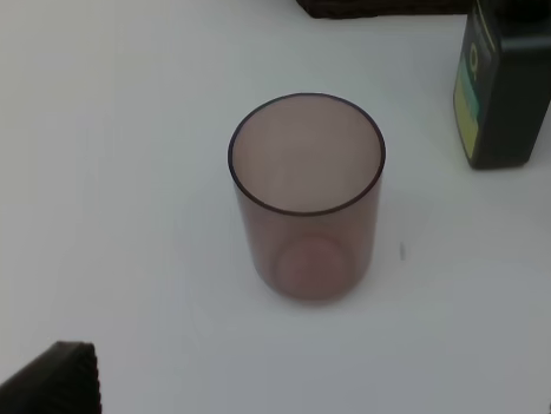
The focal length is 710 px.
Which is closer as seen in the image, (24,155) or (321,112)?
(321,112)

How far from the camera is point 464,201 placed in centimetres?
42.7

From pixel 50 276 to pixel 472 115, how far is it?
10.03 inches

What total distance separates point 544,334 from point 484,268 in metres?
0.047

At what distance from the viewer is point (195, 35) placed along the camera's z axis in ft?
1.673

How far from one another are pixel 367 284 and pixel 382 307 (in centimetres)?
1.5

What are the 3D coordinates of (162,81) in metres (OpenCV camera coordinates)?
(-0.076, -0.084, 0.484)

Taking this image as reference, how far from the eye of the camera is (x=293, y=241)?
33.2cm

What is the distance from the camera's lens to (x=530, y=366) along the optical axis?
36.9cm

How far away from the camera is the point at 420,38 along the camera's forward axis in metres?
0.507

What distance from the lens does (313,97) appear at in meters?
0.341

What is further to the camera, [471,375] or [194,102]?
[194,102]

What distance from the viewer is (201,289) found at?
1.299ft

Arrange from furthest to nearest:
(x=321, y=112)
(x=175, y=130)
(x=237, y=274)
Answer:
1. (x=175, y=130)
2. (x=237, y=274)
3. (x=321, y=112)

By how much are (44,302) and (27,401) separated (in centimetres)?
30.7

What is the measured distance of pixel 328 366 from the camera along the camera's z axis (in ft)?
1.217

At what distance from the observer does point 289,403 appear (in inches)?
14.17

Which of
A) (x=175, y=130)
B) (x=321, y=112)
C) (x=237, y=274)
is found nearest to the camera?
(x=321, y=112)

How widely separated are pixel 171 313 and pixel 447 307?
0.489 ft

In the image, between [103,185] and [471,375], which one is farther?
[103,185]

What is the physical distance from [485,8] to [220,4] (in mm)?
227

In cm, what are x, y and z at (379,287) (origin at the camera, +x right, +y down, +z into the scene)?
(5.8, 4.5, 39.6)

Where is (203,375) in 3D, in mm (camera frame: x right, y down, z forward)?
(-36, 86, 369)
